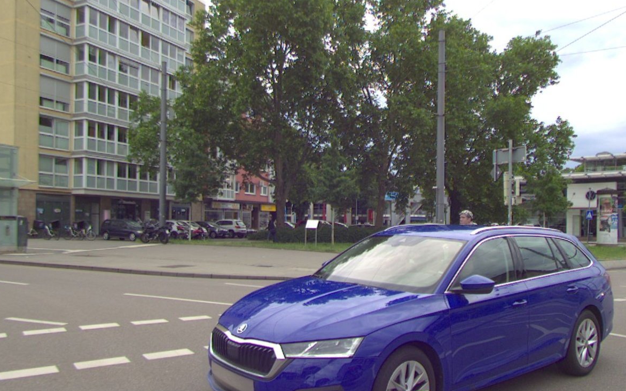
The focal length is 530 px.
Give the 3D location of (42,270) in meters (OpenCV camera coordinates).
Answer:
(-7.77, 2.08, 15.05)

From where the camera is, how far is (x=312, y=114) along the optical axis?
4188 centimetres

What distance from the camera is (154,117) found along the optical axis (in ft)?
122

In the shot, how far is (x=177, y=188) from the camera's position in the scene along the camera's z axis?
30965 mm

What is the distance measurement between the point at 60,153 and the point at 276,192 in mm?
15978

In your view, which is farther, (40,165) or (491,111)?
(491,111)

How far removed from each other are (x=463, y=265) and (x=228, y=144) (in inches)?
1397

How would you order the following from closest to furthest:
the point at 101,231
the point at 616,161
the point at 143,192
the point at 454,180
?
1. the point at 101,231
2. the point at 143,192
3. the point at 454,180
4. the point at 616,161

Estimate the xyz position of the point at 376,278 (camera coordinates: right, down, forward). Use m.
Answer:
(0.54, 0.68, 4.46)

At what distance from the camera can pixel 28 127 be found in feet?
119

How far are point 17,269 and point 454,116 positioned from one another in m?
30.3

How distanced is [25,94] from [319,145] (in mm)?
20475

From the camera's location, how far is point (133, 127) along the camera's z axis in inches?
1417

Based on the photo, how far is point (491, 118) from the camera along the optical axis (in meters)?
40.3

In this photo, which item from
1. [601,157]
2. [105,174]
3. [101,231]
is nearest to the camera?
[101,231]

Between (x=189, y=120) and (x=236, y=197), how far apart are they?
23986 millimetres

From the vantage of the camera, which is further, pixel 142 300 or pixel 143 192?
pixel 143 192

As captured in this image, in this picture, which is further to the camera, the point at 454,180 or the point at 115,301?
the point at 454,180

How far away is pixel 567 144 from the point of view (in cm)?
4224

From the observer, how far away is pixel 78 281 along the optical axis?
12.5 meters

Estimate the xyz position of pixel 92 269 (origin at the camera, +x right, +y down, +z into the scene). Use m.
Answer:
(-6.57, 2.12, 15.65)

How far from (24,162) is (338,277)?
122ft

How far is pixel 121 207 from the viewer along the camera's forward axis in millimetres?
47668
